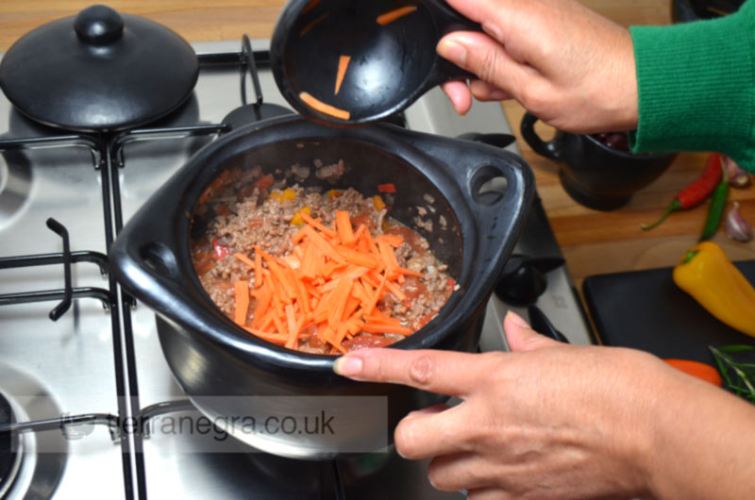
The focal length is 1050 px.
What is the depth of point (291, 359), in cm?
57.4
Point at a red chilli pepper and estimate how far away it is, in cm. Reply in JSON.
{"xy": [695, 190], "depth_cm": 88.8}
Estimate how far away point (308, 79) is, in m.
0.634
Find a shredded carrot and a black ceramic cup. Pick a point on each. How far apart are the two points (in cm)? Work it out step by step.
Shredded carrot: at (324, 286), depth ~ 69.0 cm
Black ceramic cup: at (596, 167), depth ~ 83.0 cm
Difference in the image plane ~ 22.6 cm
Depth difference = 83.0 - 69.0 = 14.0 cm
Total distance = sqrt(difference in the image plane**2 + depth difference**2) = sqrt(22.6**2 + 14.0**2) = 26.6 cm
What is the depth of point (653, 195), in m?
0.908
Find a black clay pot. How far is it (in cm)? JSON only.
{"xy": [297, 375], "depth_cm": 57.8}
